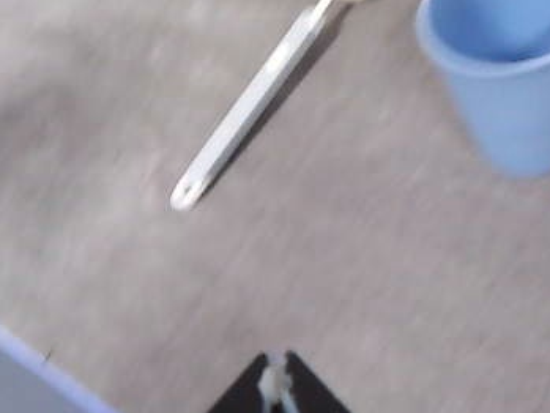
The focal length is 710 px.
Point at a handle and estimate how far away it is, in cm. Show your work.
Position in the image: (304, 30)
Edge pixels: (175, 208), (319, 9)
Apparent size = √((319 - 175)² + (208 - 9)²) = 246 px
True size ≈ 17.0 cm
Distance from the camera = focal length · true size / apparent size = 710 · 17.0 / 246 = 49.1 cm
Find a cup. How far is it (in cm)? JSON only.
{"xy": [511, 22], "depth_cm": 37.0}
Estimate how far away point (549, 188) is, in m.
0.390
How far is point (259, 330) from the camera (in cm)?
41.1
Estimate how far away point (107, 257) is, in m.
0.478
